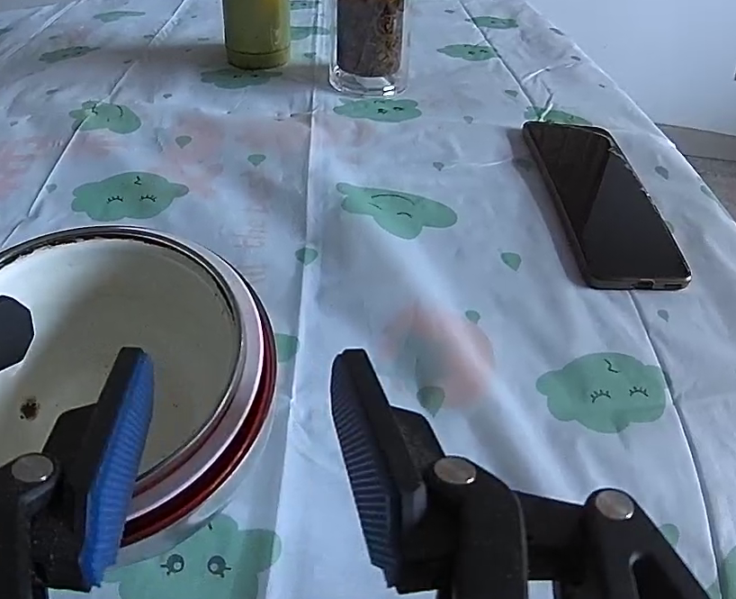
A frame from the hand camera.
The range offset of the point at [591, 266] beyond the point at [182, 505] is 164 millimeters.
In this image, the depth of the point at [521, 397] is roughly 232 millimeters.
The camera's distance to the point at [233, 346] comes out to 154 millimeters.
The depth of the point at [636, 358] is 251 millimeters.
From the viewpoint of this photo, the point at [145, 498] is 117 millimeters away.
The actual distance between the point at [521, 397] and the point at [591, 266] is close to 97 millimeters.
